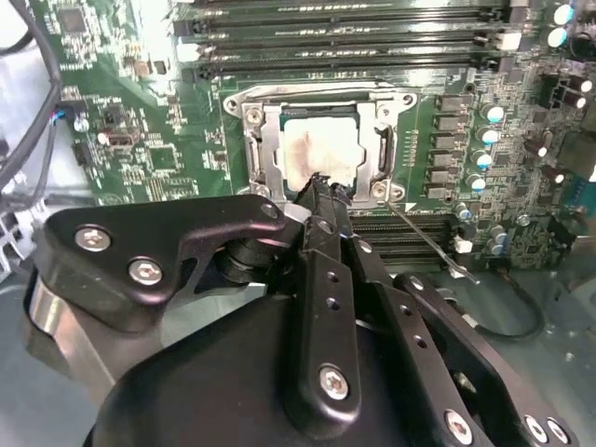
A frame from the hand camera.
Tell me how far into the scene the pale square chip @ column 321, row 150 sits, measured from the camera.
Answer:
8.0 inches
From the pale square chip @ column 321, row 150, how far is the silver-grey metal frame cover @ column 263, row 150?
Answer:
1.3 inches
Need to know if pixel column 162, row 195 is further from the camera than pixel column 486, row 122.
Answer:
yes
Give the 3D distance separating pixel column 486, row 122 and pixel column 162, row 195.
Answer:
7.6 inches
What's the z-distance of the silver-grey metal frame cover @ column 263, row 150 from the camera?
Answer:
8.1 inches
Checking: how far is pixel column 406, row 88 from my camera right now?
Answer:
7.6 inches
